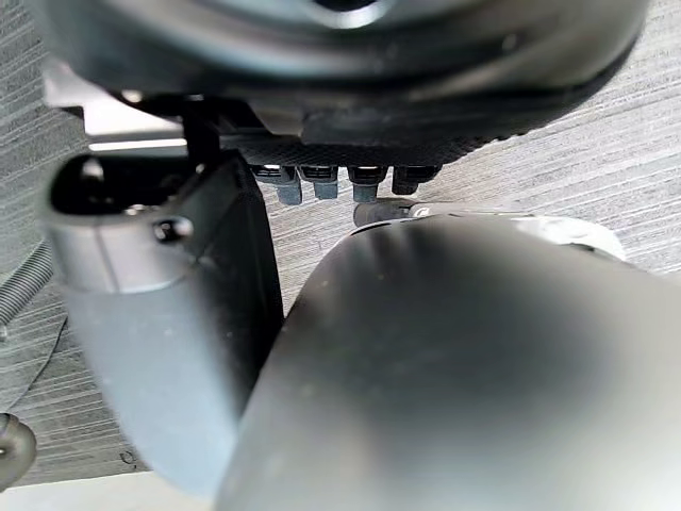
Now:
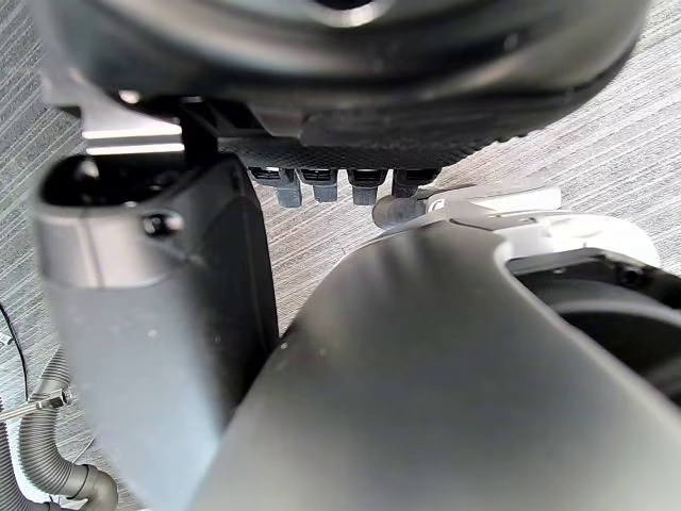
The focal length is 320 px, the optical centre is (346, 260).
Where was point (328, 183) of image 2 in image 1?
on the gripper
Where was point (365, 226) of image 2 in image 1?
[345, 223]
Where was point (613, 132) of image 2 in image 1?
[586, 178]
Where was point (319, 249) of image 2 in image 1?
[296, 238]
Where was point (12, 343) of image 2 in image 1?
out of view
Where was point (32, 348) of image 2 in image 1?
out of view
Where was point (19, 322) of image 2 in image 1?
out of view
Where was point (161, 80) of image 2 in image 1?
on the gripper
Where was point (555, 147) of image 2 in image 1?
[533, 181]
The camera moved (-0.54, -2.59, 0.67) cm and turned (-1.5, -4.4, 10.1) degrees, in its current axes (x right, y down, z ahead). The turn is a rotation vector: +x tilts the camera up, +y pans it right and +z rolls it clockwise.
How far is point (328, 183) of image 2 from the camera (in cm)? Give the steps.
Match in image 1: it moves with the camera, so can't triangulate
Estimated depth ≈ 13.7 cm
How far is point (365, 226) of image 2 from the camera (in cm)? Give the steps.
Match in image 1: (345, 223)
Lens distortion: small
Without the rotation = (345, 223) rotated by (1.5, 4.4, -10.1) degrees = (362, 213)
Disparity in y = 213 − 226 = -13 px
Pixels from centre = 213 − 260 = -47 px
Depth = (focal length × move down − pixels from centre × move ahead) / disparity = (320 × (-2.59) − (-47) × 0.67) / (-13) = (-828.8 − (-31.49)) / (-13) = -797.31 / (-13) = 61.3 cm
